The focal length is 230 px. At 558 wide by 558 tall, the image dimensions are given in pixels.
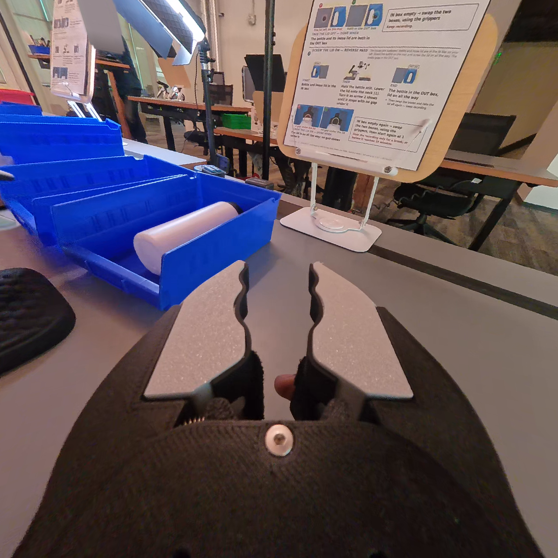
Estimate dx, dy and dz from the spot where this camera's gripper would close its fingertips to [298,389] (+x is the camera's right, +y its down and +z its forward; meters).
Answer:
(0.022, 0.123, 0.098)

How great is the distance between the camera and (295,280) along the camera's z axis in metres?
0.40

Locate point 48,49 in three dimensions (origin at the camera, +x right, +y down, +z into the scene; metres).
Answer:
(-3.090, -3.083, 3.145)

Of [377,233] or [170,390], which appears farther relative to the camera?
[377,233]

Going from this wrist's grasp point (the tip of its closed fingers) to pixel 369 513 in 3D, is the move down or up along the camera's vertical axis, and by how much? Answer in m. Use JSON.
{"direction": "down", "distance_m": 0.049}

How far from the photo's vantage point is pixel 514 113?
4.34m

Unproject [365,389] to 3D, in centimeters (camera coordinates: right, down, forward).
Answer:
(2.4, 3.0, 6.4)

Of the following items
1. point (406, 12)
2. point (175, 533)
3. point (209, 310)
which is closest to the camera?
point (175, 533)

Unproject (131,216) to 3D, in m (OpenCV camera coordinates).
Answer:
(-0.258, -0.110, 0.409)

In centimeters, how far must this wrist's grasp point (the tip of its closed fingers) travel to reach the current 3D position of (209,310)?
6.3

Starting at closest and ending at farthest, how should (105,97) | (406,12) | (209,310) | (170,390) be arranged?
(170,390), (209,310), (406,12), (105,97)

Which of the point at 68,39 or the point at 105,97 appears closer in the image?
the point at 68,39

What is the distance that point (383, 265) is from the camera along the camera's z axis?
18.47 inches

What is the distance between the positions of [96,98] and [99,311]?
4.83 m

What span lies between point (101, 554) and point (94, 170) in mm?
630

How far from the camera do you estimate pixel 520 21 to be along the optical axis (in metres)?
4.14

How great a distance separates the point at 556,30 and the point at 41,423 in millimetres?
7541

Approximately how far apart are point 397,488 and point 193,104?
107.89 inches

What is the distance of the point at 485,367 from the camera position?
0.29 metres

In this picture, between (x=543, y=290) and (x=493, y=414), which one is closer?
(x=493, y=414)

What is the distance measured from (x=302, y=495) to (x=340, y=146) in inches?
21.13

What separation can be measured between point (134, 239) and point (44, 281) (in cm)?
13.2

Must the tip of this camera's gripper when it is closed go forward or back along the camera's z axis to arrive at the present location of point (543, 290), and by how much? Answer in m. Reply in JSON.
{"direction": "forward", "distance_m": 0.301}

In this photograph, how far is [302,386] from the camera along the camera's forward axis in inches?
9.66

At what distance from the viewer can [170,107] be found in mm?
2467

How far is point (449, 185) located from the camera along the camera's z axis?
1.39 meters

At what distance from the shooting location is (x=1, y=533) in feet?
0.51
